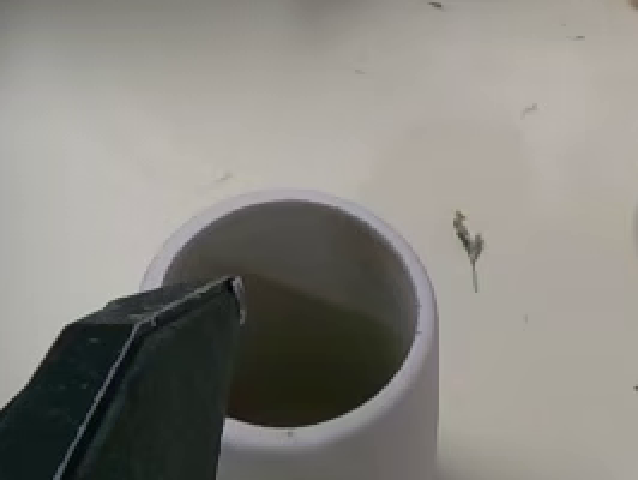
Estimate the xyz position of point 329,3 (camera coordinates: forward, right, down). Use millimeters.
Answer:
(419, 6, -104)

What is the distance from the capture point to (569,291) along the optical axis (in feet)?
1.125

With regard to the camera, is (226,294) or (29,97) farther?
(29,97)

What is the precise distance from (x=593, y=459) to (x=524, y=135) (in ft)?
0.456

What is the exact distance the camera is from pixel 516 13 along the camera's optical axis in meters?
0.421

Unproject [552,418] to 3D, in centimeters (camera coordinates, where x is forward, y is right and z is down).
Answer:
(31.5, 7.9, 6.0)

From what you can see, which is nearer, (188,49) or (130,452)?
(130,452)

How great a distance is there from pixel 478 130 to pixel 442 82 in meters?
0.029

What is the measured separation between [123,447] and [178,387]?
13 millimetres

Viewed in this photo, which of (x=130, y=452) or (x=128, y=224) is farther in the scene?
(x=128, y=224)

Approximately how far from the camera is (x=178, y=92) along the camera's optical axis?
389 mm

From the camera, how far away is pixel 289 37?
408 millimetres

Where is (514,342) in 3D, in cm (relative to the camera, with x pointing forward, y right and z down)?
(33.0, 6.9, 3.6)

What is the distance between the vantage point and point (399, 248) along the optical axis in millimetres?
196

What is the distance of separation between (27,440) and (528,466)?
10.20 inches

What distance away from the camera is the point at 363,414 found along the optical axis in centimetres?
17.1

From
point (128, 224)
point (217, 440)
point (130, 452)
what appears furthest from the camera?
point (128, 224)

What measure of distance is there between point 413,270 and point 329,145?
0.190m

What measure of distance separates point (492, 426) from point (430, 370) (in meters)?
0.137

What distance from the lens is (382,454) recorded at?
18.4cm

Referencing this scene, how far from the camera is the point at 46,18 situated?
1.336 feet

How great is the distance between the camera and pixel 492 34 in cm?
41.3

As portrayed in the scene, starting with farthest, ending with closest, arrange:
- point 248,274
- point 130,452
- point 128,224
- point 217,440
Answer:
point 128,224, point 248,274, point 217,440, point 130,452
